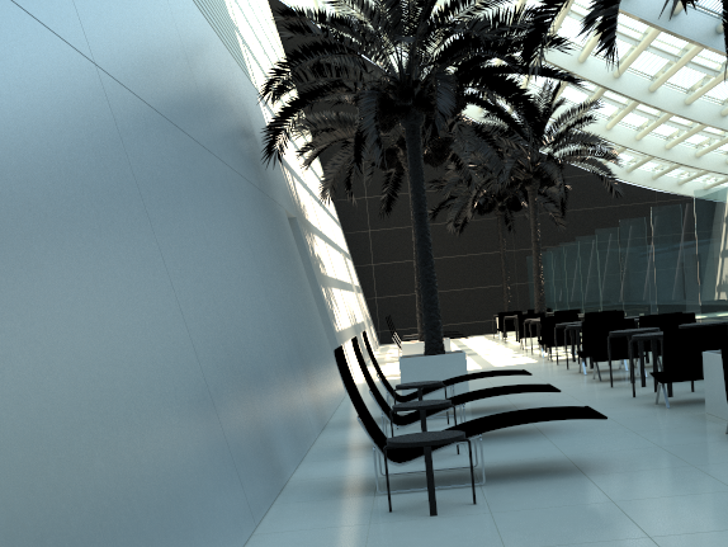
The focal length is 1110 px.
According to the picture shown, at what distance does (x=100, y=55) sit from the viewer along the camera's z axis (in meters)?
7.97

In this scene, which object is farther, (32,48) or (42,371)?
(32,48)

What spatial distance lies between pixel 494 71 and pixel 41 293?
42.6 ft

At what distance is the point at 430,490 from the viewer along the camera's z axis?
7.36m

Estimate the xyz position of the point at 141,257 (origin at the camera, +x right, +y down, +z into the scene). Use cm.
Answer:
(-138, -9, 700)

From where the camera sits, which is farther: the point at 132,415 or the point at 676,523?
the point at 676,523

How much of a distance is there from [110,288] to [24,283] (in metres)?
1.34

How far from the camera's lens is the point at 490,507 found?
7.48 meters

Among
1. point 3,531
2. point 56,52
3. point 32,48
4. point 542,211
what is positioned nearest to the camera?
point 3,531

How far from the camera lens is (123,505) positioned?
4.86 metres

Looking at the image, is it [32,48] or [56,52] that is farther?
[56,52]

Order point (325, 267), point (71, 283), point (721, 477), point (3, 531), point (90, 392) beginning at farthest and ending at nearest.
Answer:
point (325, 267) > point (721, 477) > point (71, 283) > point (90, 392) > point (3, 531)

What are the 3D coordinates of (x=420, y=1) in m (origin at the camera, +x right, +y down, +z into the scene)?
(0.79, -3.70, 16.19)

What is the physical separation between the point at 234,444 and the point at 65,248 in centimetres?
275

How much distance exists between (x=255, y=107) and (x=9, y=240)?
15591 mm

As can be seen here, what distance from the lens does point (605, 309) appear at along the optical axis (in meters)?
24.7

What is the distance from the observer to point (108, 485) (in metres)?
4.76

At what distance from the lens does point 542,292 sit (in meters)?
30.0

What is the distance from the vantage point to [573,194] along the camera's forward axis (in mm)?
41417

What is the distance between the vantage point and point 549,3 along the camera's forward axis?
1218cm

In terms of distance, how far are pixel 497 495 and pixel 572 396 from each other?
23.1 feet

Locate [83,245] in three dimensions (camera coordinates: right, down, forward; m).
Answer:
(-1.43, -0.13, 5.76)

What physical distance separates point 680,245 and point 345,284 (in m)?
13.2
